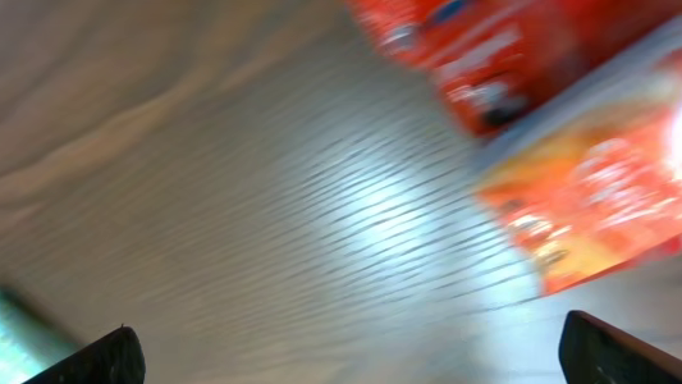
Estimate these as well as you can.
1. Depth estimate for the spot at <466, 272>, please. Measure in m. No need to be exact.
0.21
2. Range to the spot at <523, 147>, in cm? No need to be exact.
12
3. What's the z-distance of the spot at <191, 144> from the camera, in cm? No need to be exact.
20
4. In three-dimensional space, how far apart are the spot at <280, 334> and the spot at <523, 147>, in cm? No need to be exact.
20
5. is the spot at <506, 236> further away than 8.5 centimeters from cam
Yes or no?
yes
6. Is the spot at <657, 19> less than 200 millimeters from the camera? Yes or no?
yes
